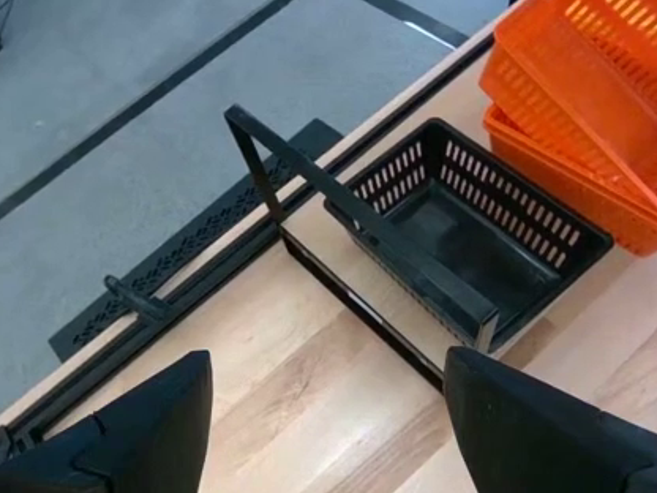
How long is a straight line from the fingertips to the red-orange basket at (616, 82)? 0.388 m
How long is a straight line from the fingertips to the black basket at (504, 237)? 0.332 m
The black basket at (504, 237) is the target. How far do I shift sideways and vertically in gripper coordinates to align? right by 0.162 m, then down by 0.046 m
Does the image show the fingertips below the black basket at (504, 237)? yes
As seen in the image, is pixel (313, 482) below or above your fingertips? below
